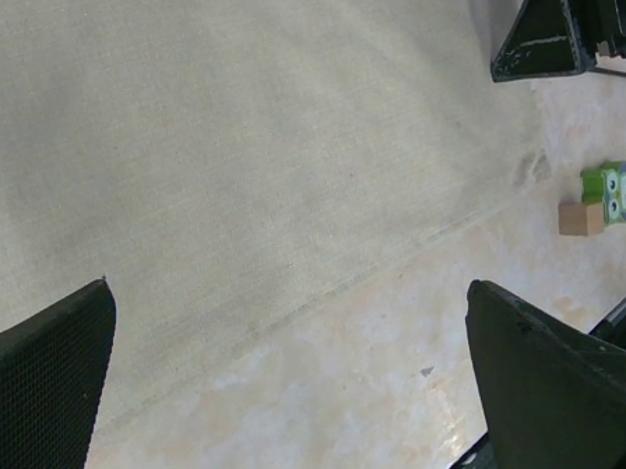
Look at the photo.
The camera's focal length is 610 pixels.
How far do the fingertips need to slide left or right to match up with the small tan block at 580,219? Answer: 23.4cm to the right.
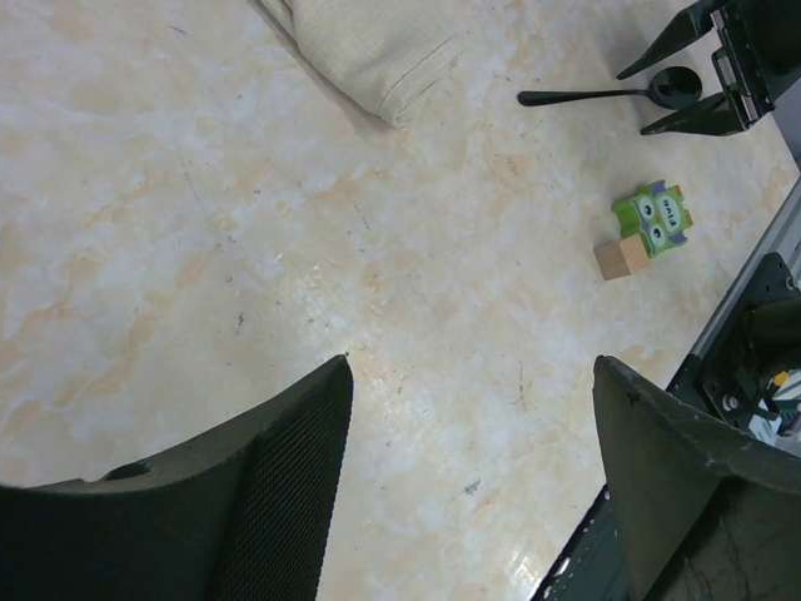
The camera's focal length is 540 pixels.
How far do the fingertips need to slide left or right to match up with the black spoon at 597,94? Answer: 9.8cm to the right.
